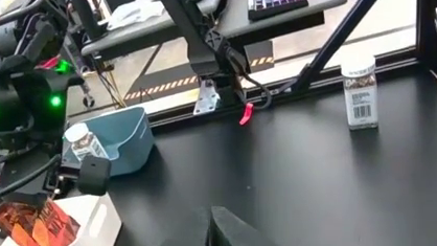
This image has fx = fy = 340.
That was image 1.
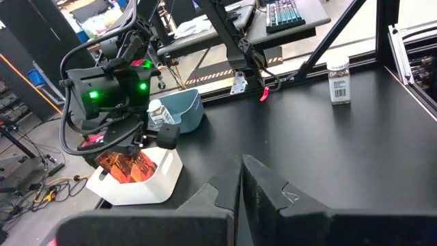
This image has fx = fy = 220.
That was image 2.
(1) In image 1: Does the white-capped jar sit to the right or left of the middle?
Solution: right
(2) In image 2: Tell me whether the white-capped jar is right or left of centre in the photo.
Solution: right
